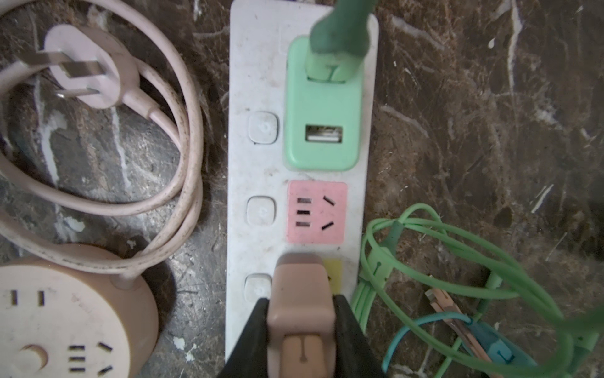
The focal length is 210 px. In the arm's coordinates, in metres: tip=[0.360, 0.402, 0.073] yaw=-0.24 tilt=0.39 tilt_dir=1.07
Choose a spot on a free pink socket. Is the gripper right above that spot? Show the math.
Free pink socket: pixel (315, 198)
Going straight down, the gripper lands at: (299, 308)
Offset right in the image ≈ 0.012 m
Offset up in the image ≈ 0.041 m
Image right, in the arm's axes = (cos(yaw), sin(yaw)) = (cos(-0.24), sin(-0.24)) = (0.971, -0.238)
Image up, in the arm's axes = (-sin(yaw), cos(yaw)) = (0.238, 0.971)
Move = offset right · image right + offset up · image up = 0.012 · (0.971, -0.238) + 0.041 · (0.238, 0.971) = (0.021, 0.037) m
New position = tip + move = (0.360, 0.402) + (0.021, 0.037) = (0.381, 0.439) m
Distance to move = √(0.021² + 0.037²) = 0.043 m
Lined up (within 0.02 m)? 0.043 ≥ 0.02, so no
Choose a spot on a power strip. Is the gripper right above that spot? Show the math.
Power strip: pixel (280, 217)
Going straight down, the gripper lands at: (299, 308)
Offset right in the image ≈ -0.008 m
Offset up in the image ≈ 0.032 m
Image right, in the arm's axes = (cos(yaw), sin(yaw)) = (cos(-0.24), sin(-0.24)) = (0.971, -0.238)
Image up, in the arm's axes = (-sin(yaw), cos(yaw)) = (0.238, 0.971)
Move = offset right · image right + offset up · image up = -0.008 · (0.971, -0.238) + 0.032 · (0.238, 0.971) = (0.000, 0.033) m
New position = tip + move = (0.360, 0.402) + (0.000, 0.033) = (0.360, 0.435) m
Distance to move = √(0.000² + 0.033²) = 0.033 m
Lined up (within 0.02 m)? 0.033 ≥ 0.02, so no
